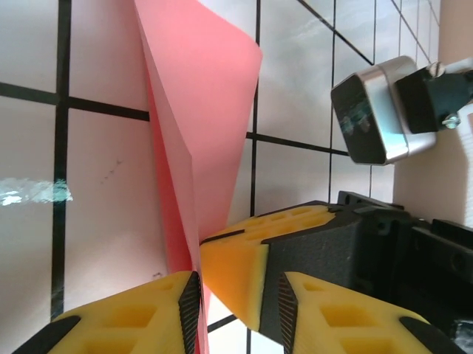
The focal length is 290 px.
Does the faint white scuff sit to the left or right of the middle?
Left.

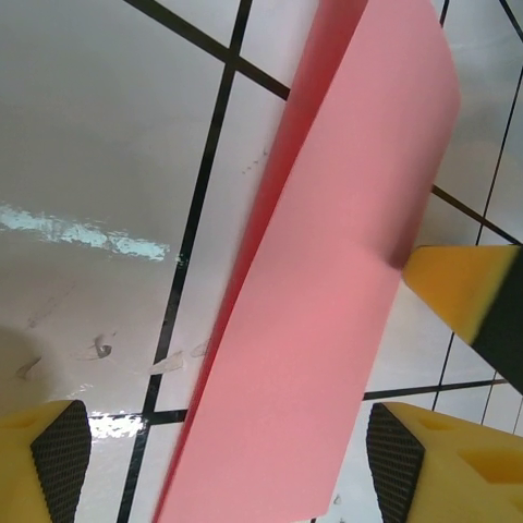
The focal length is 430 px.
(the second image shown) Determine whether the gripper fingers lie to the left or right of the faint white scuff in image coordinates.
Right.

